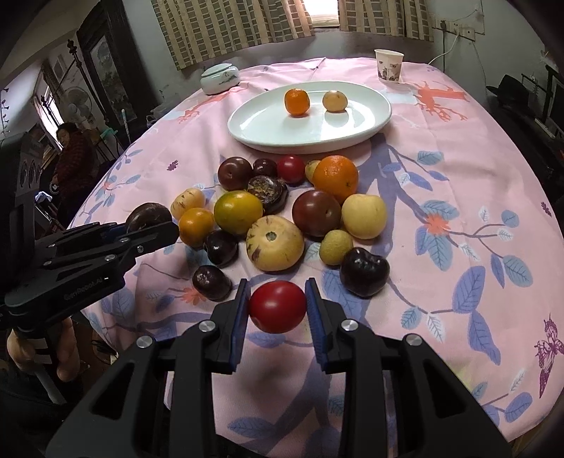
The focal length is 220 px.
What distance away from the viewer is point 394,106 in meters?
0.299

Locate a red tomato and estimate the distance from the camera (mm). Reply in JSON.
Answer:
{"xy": [277, 307], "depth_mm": 101}

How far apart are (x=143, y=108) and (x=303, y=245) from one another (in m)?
1.876

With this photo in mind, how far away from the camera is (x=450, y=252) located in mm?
142

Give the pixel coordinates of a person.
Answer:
(72, 159)

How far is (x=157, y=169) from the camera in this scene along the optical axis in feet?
1.150

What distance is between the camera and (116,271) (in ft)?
0.301

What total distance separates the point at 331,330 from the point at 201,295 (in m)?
0.129

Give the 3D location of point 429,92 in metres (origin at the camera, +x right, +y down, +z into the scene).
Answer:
(0.323, -0.295, 0.310)

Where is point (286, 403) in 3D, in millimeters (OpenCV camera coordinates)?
(4, 101, 96)

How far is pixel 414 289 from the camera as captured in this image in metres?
0.138

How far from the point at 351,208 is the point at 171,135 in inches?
18.25

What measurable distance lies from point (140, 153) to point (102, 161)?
204.8 centimetres

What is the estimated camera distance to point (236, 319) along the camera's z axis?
8.5 centimetres

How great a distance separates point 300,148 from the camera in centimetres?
23.2

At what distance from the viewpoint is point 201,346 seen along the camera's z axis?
0.064 meters

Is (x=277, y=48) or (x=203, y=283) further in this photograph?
(x=277, y=48)

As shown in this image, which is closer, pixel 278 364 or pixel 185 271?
pixel 278 364

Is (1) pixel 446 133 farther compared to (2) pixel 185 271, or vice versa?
(1) pixel 446 133
